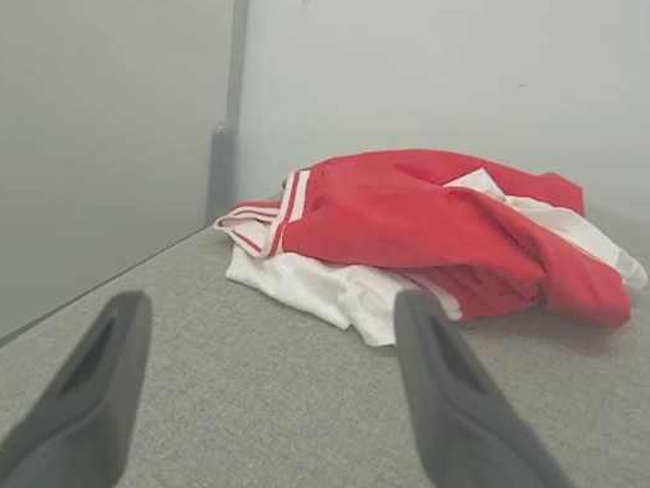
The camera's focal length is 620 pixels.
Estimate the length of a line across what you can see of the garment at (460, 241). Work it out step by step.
Real size ≈ 21.8 cm
Endpoints: (232, 260), (598, 230)
Size in the image = sqrt((598 - 232)^2 + (260 - 230)^2) = 367 px
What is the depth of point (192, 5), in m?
0.763
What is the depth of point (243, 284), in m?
0.369
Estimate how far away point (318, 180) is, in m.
0.388
